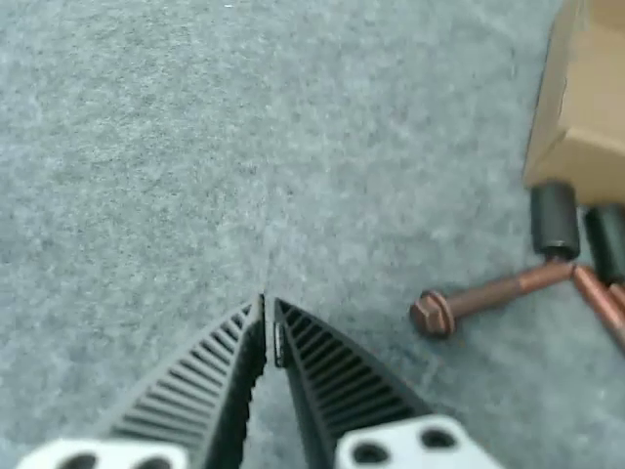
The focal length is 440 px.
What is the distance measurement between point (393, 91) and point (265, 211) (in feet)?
0.317

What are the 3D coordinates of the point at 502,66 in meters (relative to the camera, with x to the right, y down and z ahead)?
(0.104, -0.094, 0.242)

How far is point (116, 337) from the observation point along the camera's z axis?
0.170m

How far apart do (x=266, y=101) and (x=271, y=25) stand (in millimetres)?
57

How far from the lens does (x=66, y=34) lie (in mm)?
249

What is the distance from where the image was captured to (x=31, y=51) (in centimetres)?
24.3

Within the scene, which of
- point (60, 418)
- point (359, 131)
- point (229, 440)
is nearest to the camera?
point (229, 440)

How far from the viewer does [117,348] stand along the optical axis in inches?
6.64

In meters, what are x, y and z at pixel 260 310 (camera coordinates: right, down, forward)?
(-0.014, 0.020, 0.121)

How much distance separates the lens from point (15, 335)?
17.1cm

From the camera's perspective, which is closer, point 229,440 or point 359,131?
point 229,440

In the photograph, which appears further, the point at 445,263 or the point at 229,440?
the point at 445,263

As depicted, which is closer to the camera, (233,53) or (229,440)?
(229,440)

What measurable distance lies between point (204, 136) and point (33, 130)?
0.084m

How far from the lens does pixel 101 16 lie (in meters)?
0.257

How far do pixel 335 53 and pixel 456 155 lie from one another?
3.53 inches

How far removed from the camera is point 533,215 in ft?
0.629

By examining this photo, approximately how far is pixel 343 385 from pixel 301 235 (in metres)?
0.105

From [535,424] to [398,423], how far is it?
0.337 ft

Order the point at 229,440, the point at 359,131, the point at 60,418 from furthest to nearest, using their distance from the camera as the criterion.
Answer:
the point at 359,131
the point at 60,418
the point at 229,440

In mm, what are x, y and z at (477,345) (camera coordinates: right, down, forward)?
(63, 40, 168)

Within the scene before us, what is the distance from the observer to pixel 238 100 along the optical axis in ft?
0.742

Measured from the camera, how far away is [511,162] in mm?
210
